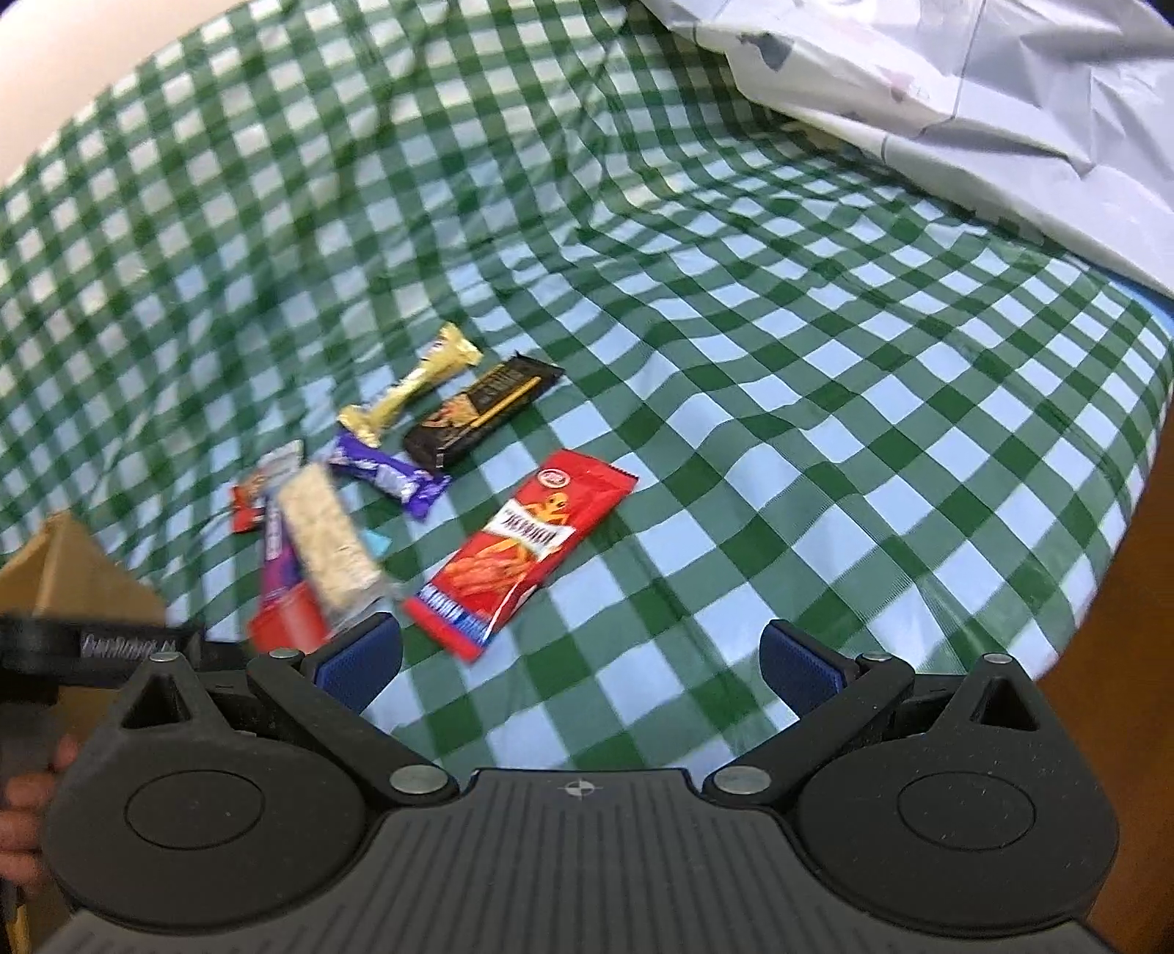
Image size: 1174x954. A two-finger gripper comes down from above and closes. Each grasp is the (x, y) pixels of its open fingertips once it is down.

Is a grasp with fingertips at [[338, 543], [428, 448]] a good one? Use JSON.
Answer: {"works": false, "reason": "finger_hits_object"}

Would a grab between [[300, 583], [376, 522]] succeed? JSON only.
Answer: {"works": true}

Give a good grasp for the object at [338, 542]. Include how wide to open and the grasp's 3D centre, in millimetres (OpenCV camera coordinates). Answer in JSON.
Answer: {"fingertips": [[296, 572], [371, 514]], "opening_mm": 62, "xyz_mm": [-154, 33, 317]}

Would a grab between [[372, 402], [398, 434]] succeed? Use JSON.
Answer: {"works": true}

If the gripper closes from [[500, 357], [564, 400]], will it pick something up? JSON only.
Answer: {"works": false, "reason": "off_balance"}

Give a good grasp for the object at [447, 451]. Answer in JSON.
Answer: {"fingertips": [[425, 411], [484, 462]]}

